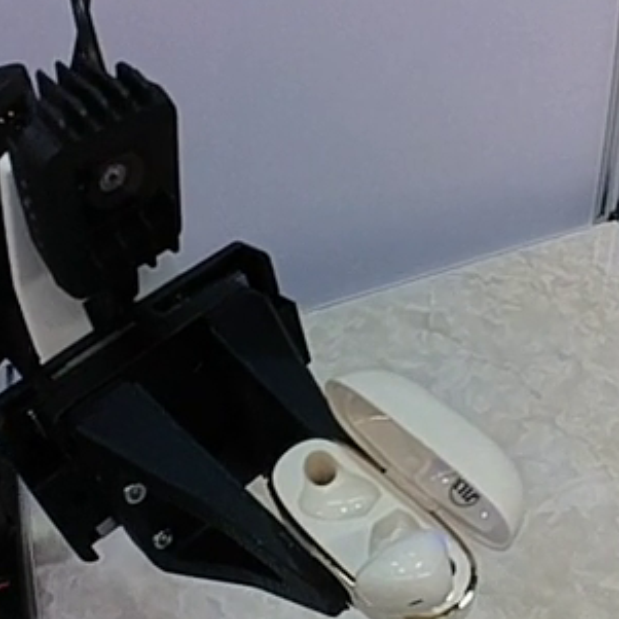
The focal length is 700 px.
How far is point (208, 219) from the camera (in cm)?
65.9
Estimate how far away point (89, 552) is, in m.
0.195
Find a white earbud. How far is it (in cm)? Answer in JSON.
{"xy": [404, 576], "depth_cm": 12.9}
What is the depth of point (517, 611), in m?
0.455
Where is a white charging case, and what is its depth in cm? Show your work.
Location: (437, 457)
Opposite edges: (336, 378), (520, 521)
Size in the image = √((520 - 336)² + (521 - 378)²) = 233 px
True size ≈ 4.9 cm
Distance from the camera = focal length × true size / size in the image = 700 × 4.9 / 233 = 14.7 cm
